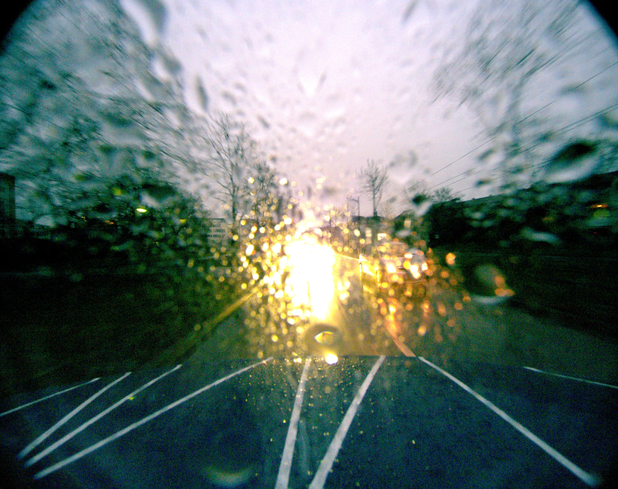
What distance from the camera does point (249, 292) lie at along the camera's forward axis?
7.60 meters

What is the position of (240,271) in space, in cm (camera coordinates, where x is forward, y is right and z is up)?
(1408, -455, -158)

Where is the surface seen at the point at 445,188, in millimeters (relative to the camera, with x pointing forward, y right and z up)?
(45392, 28360, 12150)

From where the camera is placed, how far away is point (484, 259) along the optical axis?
1753 cm

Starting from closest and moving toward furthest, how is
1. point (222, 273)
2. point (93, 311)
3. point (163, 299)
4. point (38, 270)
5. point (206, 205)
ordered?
point (93, 311)
point (163, 299)
point (222, 273)
point (38, 270)
point (206, 205)

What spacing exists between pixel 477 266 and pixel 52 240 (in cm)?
3991

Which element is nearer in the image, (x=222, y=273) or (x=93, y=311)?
(x=93, y=311)

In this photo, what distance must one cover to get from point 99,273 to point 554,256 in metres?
35.3

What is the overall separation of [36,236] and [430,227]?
5696 cm

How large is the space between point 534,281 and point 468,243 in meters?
33.2

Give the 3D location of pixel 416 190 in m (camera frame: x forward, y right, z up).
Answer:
(29.38, 14.41, 7.56)

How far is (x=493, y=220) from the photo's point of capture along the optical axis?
36951 millimetres

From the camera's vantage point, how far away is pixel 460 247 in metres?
36.6

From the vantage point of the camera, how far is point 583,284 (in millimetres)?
7165

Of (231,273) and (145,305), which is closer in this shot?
(145,305)

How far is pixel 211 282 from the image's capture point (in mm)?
9496

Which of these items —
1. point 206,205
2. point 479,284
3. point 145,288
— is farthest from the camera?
point 206,205

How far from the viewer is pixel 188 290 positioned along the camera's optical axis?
7601 millimetres

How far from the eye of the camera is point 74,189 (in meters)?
25.4

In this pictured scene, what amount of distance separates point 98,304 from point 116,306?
79 cm

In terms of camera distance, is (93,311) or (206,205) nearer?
(93,311)

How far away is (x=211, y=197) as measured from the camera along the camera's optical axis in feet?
51.9

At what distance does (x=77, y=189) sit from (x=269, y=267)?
26.1 meters
